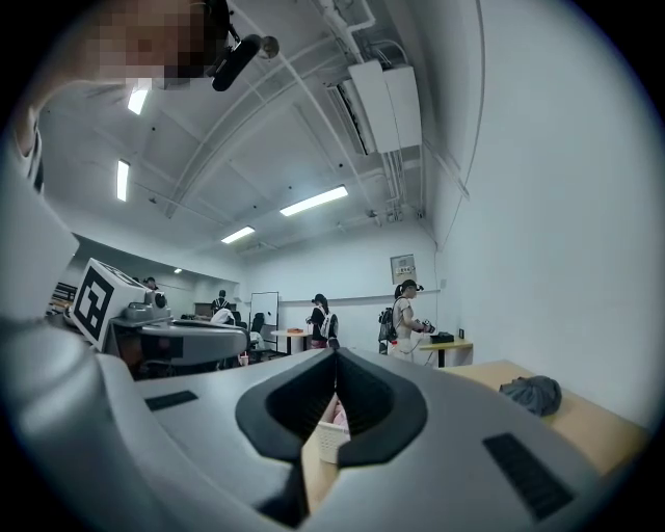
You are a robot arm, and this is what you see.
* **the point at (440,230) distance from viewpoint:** 2.3 metres.
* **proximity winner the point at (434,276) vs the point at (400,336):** The point at (400,336).
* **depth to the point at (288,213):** 2.6 metres.
